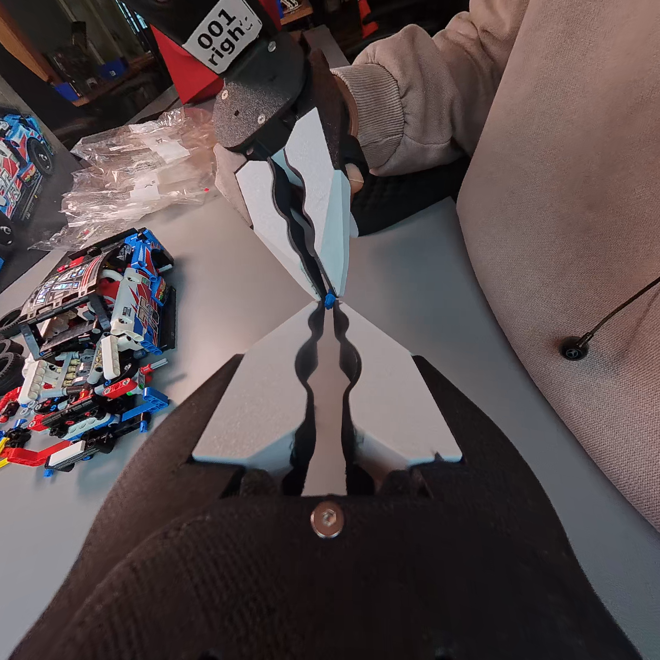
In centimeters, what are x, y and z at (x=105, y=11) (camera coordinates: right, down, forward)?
(-279.0, -396.0, 343.9)

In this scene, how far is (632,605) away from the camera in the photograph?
114 mm

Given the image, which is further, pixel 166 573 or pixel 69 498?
pixel 69 498

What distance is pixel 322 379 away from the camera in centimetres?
21.4

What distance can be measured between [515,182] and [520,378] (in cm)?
13.0

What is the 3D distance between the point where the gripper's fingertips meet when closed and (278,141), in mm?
111

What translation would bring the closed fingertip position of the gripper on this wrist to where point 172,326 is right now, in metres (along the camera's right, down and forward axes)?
(-0.164, 0.011, 0.136)

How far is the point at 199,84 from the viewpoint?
0.772 metres

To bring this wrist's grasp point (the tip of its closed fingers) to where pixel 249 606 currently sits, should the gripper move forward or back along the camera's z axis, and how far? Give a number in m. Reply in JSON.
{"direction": "back", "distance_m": 0.112}

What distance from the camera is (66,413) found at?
0.210 meters

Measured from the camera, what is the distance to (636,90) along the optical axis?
0.403ft

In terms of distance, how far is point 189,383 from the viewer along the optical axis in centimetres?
24.4

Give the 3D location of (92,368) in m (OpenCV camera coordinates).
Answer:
(-0.199, 0.032, 0.232)

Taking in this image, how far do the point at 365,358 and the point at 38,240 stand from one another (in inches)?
26.98

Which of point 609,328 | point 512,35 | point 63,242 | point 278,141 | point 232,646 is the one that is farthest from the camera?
point 63,242

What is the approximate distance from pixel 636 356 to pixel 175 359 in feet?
1.053

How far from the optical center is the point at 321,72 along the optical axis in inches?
5.91

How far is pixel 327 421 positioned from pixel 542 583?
0.156 metres

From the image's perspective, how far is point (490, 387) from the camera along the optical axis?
7.05 inches

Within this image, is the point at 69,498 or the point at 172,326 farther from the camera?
the point at 172,326

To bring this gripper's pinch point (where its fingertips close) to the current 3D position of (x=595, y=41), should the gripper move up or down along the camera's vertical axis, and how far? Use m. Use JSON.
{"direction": "up", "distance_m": 0.129}

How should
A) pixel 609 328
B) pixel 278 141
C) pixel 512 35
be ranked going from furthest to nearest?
pixel 512 35 > pixel 278 141 > pixel 609 328

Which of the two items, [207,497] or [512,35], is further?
[512,35]

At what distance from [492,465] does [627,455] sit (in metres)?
0.123

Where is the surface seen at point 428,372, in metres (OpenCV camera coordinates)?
(0.032, 0.014, 0.089)

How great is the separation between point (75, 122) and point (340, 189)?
1064 millimetres

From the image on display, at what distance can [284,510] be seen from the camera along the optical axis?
51 millimetres
